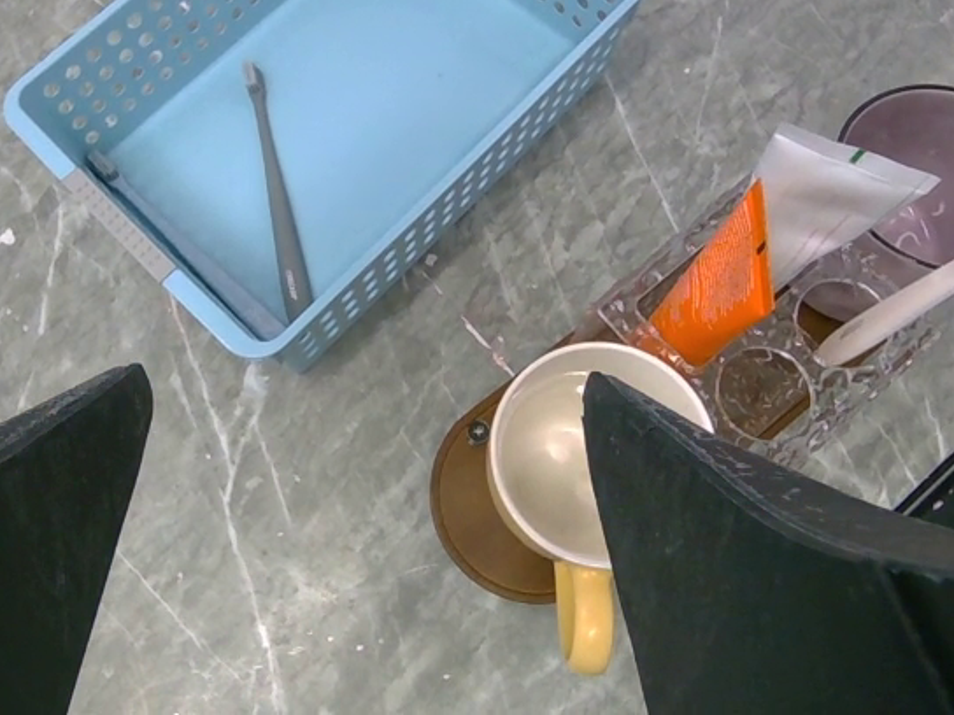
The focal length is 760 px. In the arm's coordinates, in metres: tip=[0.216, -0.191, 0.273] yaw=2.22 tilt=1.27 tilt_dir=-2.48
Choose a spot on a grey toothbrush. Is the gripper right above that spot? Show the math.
Grey toothbrush: at (295, 284)
Where the gripper would land: (406, 520)
Gap right in the picture: about -0.063 m
Gap up in the picture: about 0.127 m
Picture right, in the arm's axes = (cos(yaw), sin(yaw)) = (cos(2.22), sin(2.22)) = (-0.605, 0.797)
Picture up, in the arm's axes = (-sin(yaw), cos(yaw)) = (-0.797, -0.605)
Move = gap right * picture right + gap up * picture up = -0.063 * (-0.605, 0.797) + 0.127 * (-0.797, -0.605) = (-0.063, -0.127) m
Goal = tip + move = (0.216, -0.191) + (-0.063, -0.127) = (0.153, -0.318) m
Distance to move = sqrt((-0.063)^2 + (-0.127)^2) = 0.142 m
Lined up (within 0.02 m)? 0.142 >= 0.02, so no
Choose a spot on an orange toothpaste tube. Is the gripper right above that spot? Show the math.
Orange toothpaste tube: at (719, 302)
Where the gripper would land: (406, 520)
Gap right in the picture: about 0.115 m
Gap up in the picture: about 0.059 m
Picture right, in the arm's axes = (cos(yaw), sin(yaw)) = (cos(2.22), sin(2.22)) = (-0.605, 0.797)
Picture up, in the arm's axes = (-sin(yaw), cos(yaw)) = (-0.797, -0.605)
Move = gap right * picture right + gap up * picture up = 0.115 * (-0.605, 0.797) + 0.059 * (-0.797, -0.605) = (-0.117, 0.056) m
Goal = tip + move = (0.216, -0.191) + (-0.117, 0.056) = (0.099, -0.135) m
Distance to move = sqrt((-0.117)^2 + 0.056^2) = 0.130 m
Lined up (within 0.02 m)? 0.130 >= 0.02, so no
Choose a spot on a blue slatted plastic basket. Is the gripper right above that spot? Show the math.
Blue slatted plastic basket: at (425, 32)
Where the gripper would land: (406, 520)
Gap right in the picture: about 0.012 m
Gap up in the picture: about 0.301 m
Picture right, in the arm's axes = (cos(yaw), sin(yaw)) = (cos(2.22), sin(2.22)) = (-0.605, 0.797)
Picture up, in the arm's axes = (-sin(yaw), cos(yaw)) = (-0.797, -0.605)
Move = gap right * picture right + gap up * picture up = 0.012 * (-0.605, 0.797) + 0.301 * (-0.797, -0.605) = (-0.247, -0.173) m
Goal = tip + move = (0.216, -0.191) + (-0.247, -0.173) = (-0.031, -0.364) m
Distance to move = sqrt((-0.247)^2 + (-0.173)^2) = 0.302 m
Lined up (within 0.02 m)? 0.302 >= 0.02, so no
